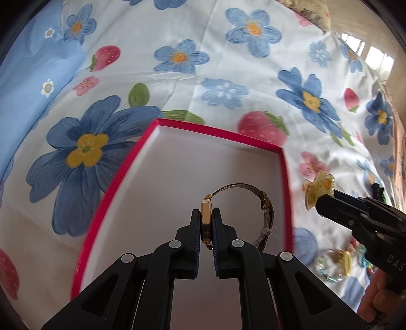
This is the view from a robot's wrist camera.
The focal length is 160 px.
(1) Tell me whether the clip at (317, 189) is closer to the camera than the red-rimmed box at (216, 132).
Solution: Yep.
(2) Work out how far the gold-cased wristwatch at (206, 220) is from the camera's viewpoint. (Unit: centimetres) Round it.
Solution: ~11 cm.
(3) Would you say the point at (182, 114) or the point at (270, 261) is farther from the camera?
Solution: The point at (182, 114).
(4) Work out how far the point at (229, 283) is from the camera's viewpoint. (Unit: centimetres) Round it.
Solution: ~14 cm.
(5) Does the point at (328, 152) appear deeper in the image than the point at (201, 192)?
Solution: Yep.
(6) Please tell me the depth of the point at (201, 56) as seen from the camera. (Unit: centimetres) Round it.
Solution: ~33 cm.
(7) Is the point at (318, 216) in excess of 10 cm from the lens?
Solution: Yep.
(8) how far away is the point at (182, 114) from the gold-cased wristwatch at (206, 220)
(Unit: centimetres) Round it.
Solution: ~23 cm.
